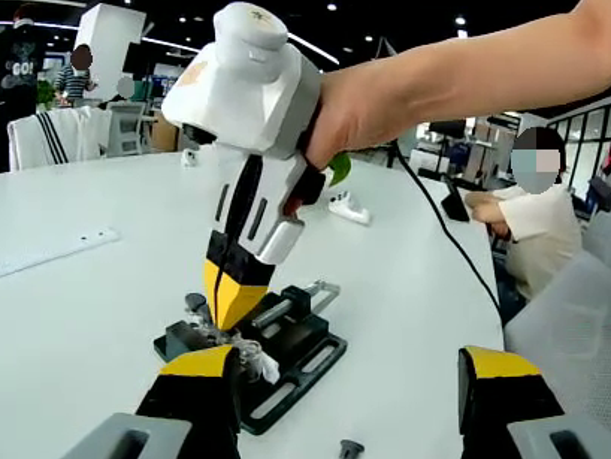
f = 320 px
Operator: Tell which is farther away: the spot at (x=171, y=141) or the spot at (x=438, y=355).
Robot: the spot at (x=171, y=141)
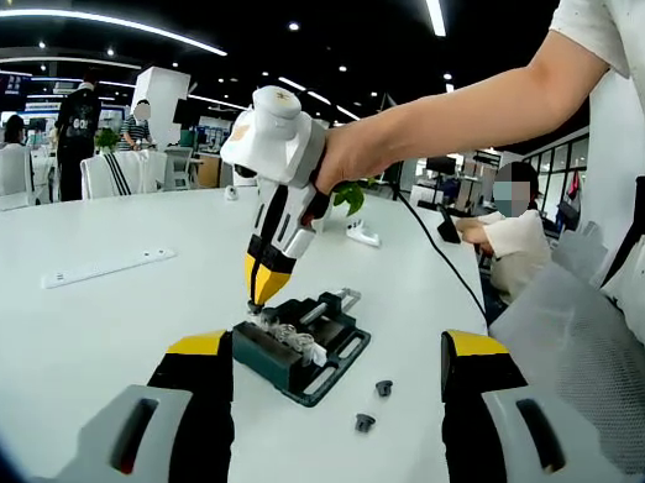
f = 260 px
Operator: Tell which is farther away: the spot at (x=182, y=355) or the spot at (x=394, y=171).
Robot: the spot at (x=394, y=171)
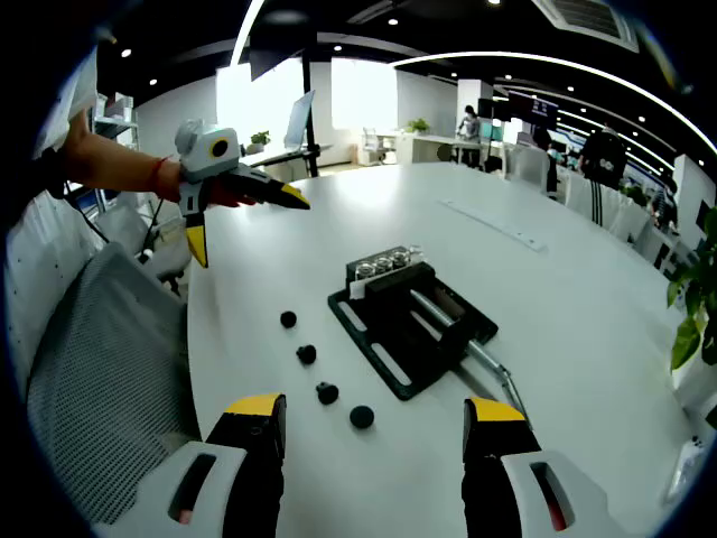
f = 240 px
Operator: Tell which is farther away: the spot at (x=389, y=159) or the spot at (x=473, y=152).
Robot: the spot at (x=389, y=159)
